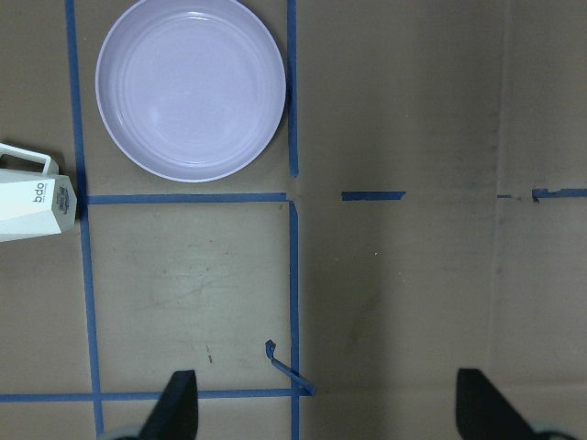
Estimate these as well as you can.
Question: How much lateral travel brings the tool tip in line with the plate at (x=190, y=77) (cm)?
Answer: left by 13.0 centimeters

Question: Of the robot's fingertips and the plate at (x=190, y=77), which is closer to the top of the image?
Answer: the plate at (x=190, y=77)

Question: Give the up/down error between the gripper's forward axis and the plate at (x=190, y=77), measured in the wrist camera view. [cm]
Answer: up by 17.9 centimeters

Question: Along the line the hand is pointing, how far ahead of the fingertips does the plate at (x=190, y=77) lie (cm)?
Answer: 32.5 centimeters

